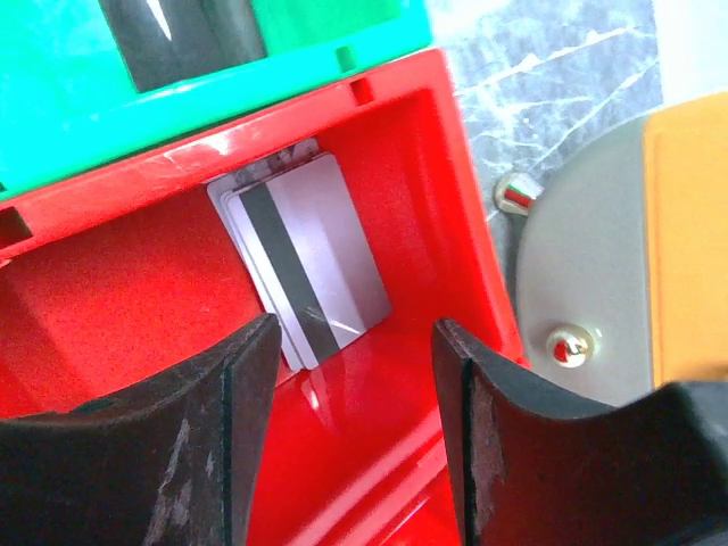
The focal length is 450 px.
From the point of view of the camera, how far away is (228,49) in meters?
0.17

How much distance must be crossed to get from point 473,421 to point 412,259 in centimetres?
10.5

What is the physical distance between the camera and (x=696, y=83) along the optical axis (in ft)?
1.30

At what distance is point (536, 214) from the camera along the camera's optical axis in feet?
0.77

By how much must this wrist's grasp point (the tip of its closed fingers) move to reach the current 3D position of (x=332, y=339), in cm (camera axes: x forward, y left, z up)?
(6.3, 1.6, -1.6)

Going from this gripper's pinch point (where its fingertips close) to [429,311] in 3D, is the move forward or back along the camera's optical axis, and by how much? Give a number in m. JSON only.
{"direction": "forward", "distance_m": 0.047}

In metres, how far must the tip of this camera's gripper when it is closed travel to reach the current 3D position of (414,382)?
0.05

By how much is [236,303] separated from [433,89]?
11.6 cm

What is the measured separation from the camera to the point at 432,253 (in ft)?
0.58

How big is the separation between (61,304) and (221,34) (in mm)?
116

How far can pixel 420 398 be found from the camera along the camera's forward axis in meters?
0.17

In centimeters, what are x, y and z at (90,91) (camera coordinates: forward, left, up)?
(15.3, 9.7, 6.2)

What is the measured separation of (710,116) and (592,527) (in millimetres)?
171

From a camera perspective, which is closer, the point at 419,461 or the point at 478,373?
the point at 478,373

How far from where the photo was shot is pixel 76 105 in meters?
0.15

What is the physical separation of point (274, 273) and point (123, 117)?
4.14 inches

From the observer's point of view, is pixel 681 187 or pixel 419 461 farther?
pixel 681 187

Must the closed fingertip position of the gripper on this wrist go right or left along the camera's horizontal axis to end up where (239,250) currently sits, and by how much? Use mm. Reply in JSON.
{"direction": "left", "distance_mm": 52}

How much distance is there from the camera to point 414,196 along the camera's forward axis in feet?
0.55

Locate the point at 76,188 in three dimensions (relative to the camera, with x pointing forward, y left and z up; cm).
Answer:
(9.0, 6.0, 1.7)

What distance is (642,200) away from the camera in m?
0.19

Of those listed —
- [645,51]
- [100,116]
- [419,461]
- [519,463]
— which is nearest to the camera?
[519,463]

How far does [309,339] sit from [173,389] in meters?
0.12

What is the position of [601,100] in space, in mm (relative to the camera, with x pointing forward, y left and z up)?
(324, -167, 124)

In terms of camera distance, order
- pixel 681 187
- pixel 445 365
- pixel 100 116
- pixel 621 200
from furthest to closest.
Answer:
pixel 621 200 > pixel 681 187 > pixel 445 365 > pixel 100 116

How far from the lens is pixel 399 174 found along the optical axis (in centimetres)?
16.8
